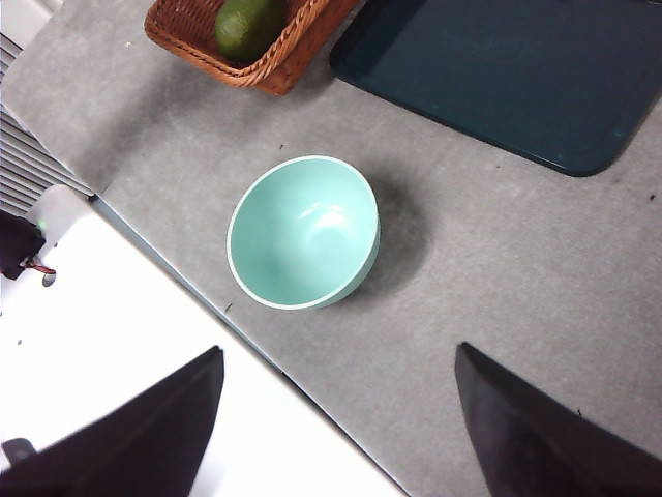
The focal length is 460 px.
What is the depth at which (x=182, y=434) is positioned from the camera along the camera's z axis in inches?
3.78

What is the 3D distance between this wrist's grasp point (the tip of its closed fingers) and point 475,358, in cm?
3.4

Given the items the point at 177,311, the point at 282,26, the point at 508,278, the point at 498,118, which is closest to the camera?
the point at 508,278

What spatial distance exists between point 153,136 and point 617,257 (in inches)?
17.96

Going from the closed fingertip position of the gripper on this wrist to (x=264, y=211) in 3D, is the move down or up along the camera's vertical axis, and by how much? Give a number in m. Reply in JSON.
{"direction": "up", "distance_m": 0.058}

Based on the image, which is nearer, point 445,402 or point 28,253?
point 445,402

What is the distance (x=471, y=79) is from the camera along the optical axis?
39.1 centimetres

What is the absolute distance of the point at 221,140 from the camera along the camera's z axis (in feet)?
1.562

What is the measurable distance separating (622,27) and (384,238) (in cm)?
24.3

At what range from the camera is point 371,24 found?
1.479ft

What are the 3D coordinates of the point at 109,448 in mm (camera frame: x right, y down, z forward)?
(-37, 32, 75)

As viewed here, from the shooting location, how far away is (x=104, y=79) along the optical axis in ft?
1.906

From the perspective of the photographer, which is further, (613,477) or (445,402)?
(445,402)

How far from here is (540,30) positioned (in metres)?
0.383

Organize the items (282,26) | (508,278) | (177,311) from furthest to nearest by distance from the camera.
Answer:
(282,26)
(177,311)
(508,278)

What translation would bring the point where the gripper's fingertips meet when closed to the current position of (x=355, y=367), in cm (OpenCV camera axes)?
(1.1, 6.0, 22.5)

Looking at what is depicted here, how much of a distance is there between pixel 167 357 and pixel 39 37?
21.83 inches

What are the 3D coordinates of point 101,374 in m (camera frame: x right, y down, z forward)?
(-0.216, 0.116, 0.427)

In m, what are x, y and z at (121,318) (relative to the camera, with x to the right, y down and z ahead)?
(-0.205, 0.067, 0.441)

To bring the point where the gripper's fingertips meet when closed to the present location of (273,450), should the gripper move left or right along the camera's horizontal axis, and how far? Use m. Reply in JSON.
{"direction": "left", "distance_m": 0.050}

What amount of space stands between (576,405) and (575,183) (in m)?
0.152

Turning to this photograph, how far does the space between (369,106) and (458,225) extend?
0.476 feet

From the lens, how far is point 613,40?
0.356 m

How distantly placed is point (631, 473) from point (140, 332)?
42.7 centimetres

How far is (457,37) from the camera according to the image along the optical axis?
41.0 cm

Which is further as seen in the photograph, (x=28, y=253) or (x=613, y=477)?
(x=28, y=253)

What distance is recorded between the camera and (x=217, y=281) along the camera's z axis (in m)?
0.419
